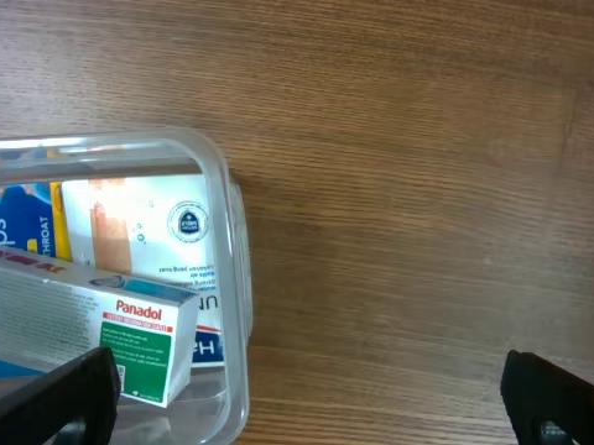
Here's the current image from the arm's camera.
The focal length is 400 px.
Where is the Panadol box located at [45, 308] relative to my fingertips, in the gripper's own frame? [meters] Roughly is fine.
Move 0.13m left, 0.04m down and 0.08m forward.
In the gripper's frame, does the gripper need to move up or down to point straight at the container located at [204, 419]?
Shift down.
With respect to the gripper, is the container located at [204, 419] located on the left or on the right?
For the container located at [204, 419], it's left.
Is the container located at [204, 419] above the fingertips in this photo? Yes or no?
No.
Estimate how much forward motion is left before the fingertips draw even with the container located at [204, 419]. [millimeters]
About 52mm along the axis.
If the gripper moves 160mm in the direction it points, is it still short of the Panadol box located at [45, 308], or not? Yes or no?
No
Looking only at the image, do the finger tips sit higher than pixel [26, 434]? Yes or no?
Yes.
